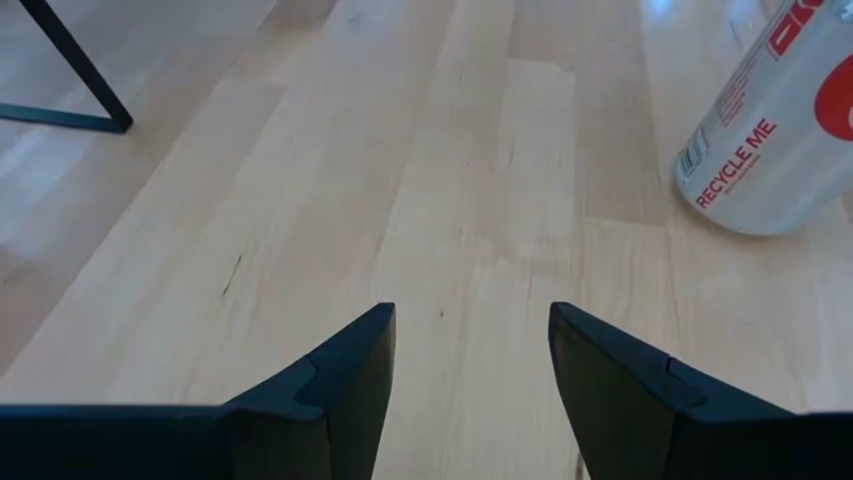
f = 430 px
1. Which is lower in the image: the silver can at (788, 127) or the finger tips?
the finger tips
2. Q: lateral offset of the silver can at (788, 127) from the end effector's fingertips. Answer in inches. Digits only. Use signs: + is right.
5
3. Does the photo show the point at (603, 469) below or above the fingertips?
below
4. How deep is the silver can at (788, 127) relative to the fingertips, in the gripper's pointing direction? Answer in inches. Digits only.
3
